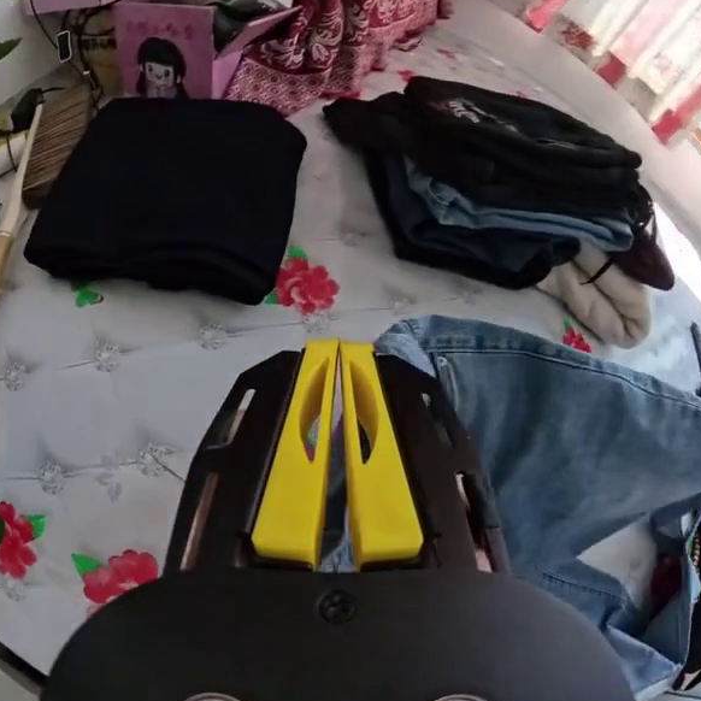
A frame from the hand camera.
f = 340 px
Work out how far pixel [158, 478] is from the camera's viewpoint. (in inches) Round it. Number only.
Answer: 11
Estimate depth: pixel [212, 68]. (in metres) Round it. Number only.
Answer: 0.36
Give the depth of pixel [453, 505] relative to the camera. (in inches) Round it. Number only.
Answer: 3
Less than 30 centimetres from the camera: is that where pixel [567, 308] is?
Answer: no
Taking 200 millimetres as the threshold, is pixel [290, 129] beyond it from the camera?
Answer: yes
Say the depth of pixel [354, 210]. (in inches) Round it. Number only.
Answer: 18
